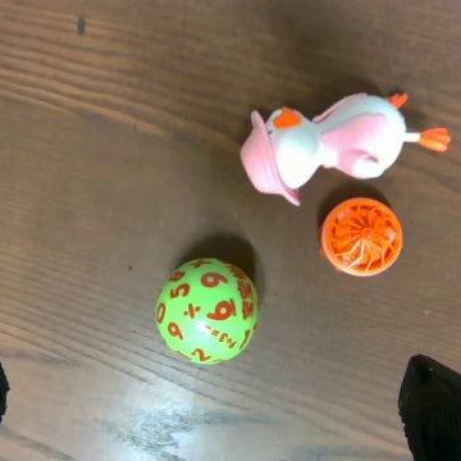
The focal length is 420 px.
- Do you know how far the fingertips are from the green ball?
1) 10 cm 2) 14 cm 3) 6 cm
- 2)
- Tell me the along-axis distance from the gripper's tips to the orange toy.
1) 35 cm 2) 18 cm
- 2)
- left or right of the gripper, the orange toy?
1) left 2) right
- 2)
